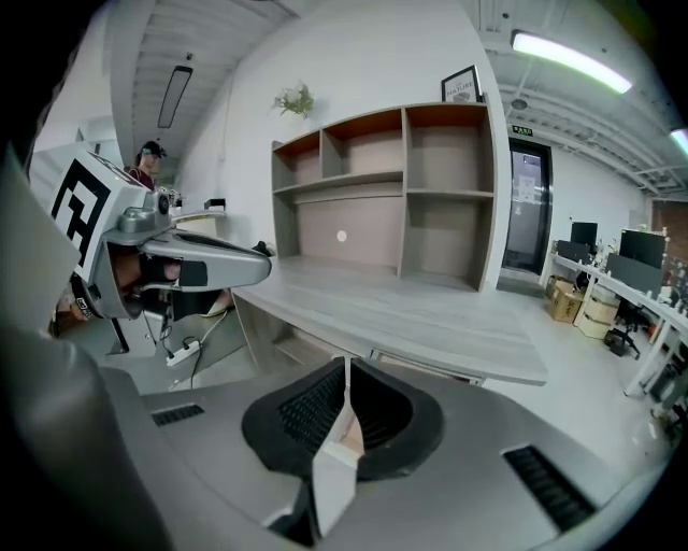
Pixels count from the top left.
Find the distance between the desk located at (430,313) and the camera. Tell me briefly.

In this image, the depth of the desk located at (430,313) is roughly 31.5 centimeters.

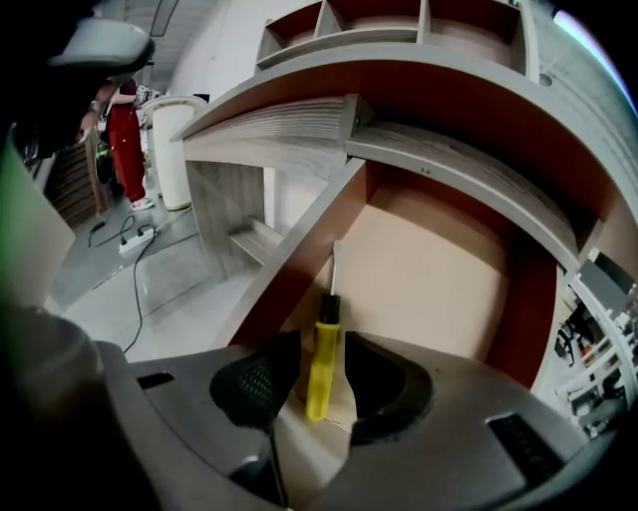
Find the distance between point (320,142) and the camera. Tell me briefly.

In this image, the depth of point (320,142) is roughly 10.8 centimeters.

